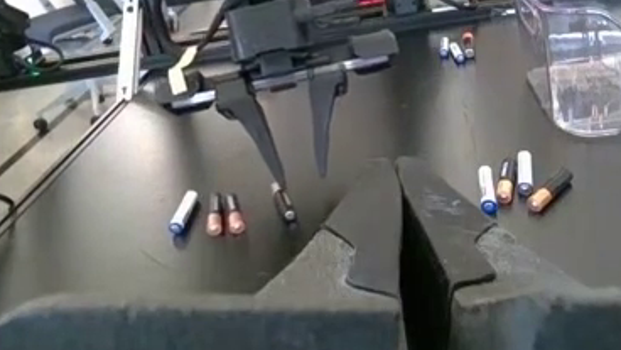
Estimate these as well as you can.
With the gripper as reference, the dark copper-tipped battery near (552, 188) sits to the right.
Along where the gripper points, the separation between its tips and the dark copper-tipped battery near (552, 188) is 22 cm.
